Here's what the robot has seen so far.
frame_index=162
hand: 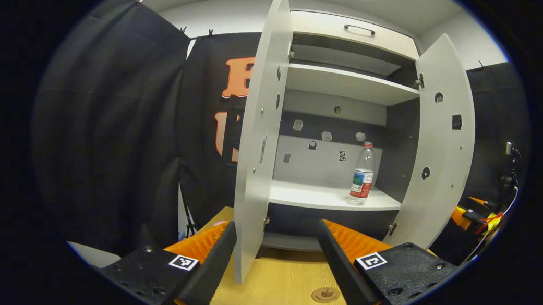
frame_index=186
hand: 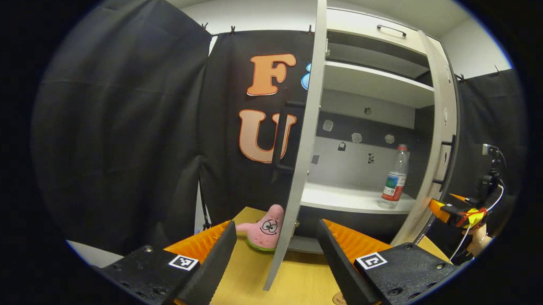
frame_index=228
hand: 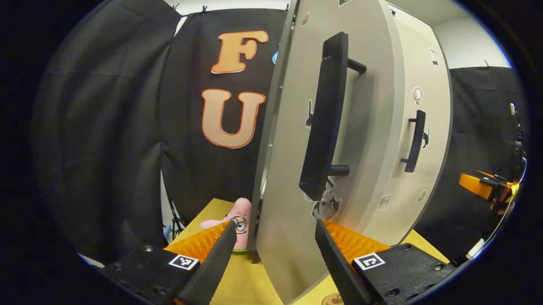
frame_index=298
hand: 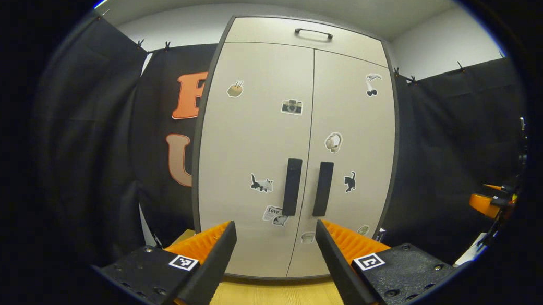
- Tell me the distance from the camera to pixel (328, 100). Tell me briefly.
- 35.3 centimetres, roughly.
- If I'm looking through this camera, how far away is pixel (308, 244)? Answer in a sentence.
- Pixel (308, 244) sits about 36.5 centimetres away.
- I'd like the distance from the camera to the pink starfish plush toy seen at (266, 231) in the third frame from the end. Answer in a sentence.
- That's 55.9 centimetres.
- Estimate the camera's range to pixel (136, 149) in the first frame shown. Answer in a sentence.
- Pixel (136, 149) in the first frame shown sits about 62.2 centimetres away.
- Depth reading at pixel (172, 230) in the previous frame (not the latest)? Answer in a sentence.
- It's about 89.0 centimetres away.
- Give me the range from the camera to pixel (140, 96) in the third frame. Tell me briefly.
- About 56.7 centimetres from the camera.
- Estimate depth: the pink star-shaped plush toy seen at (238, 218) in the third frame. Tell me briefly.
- About 48.5 centimetres from the camera.
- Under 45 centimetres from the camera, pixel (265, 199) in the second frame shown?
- No.
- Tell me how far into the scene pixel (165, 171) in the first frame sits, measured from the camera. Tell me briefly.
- Around 81.2 centimetres.
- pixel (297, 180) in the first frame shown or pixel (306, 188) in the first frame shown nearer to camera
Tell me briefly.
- Looks like pixel (306, 188) in the first frame shown.
